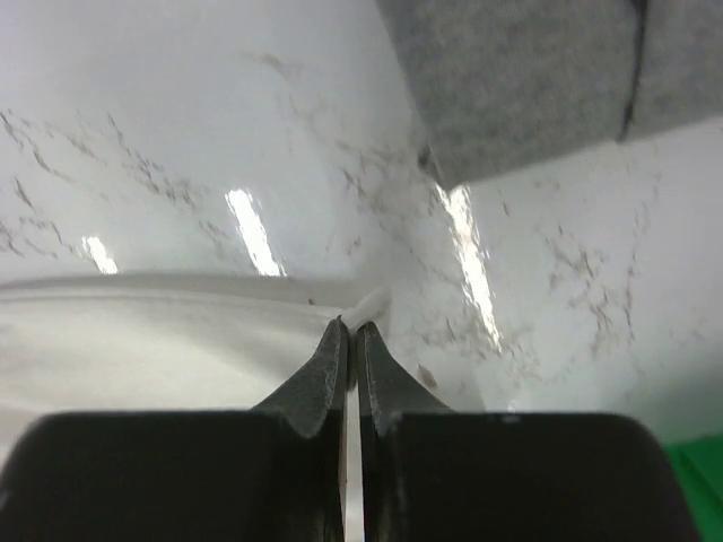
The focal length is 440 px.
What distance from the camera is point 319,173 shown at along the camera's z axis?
5.95 inches

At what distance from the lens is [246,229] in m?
0.161

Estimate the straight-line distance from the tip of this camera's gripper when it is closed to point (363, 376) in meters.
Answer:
0.052

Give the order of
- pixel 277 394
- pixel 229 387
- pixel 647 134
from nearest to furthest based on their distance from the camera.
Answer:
pixel 277 394 < pixel 647 134 < pixel 229 387

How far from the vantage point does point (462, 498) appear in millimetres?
30

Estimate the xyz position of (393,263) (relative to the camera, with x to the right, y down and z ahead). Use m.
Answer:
(0.013, -0.003, 0.163)

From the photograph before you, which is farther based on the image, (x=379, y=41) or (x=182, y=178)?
(x=182, y=178)

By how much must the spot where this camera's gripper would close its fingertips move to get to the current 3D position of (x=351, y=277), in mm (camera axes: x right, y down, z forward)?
(-1, -19, 17)

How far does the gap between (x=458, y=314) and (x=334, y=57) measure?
101 mm

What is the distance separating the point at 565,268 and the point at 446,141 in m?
0.074

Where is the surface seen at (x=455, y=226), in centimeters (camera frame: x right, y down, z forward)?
(3.4, -1.6, 15.6)

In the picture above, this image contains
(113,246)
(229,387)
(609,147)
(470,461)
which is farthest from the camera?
(229,387)

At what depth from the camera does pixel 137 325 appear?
0.178 m

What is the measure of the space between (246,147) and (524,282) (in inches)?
4.35

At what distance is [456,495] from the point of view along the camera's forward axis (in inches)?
1.20

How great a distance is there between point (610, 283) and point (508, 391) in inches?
2.31

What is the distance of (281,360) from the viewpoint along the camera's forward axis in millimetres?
181

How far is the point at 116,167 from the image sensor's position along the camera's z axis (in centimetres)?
15.4

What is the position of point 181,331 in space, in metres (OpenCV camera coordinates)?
(-0.072, 0.024, 0.178)

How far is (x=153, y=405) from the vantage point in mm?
196

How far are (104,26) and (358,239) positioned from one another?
0.346 ft

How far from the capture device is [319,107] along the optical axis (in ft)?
0.468

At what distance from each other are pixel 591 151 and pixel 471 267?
0.054 metres

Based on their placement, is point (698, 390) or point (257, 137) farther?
point (698, 390)

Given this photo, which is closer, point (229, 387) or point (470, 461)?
point (470, 461)

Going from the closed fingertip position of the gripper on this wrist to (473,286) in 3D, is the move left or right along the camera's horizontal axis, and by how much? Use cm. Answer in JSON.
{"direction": "right", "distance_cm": 4.5}

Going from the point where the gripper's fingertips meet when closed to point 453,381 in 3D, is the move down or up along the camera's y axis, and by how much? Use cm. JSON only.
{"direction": "down", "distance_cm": 2.4}
